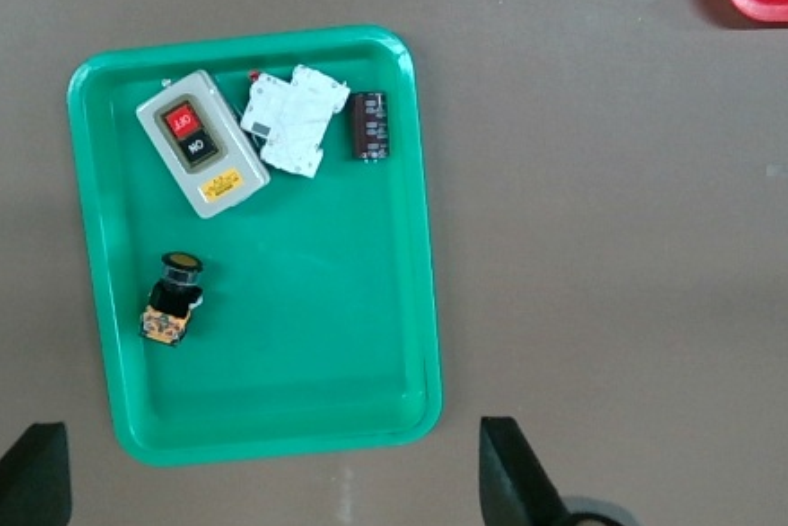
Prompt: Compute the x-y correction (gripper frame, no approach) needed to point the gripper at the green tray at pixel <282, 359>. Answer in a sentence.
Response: You'd move 2.2 cm left and 13.0 cm down.

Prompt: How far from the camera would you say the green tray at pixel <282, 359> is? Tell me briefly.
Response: About 57.3 cm from the camera.

